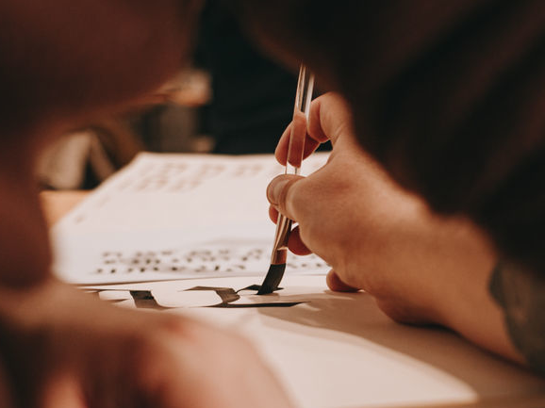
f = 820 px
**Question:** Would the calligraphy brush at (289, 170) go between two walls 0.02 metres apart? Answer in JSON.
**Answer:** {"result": true}

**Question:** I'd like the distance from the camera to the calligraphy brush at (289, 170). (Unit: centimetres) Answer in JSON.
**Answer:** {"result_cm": 51.4}

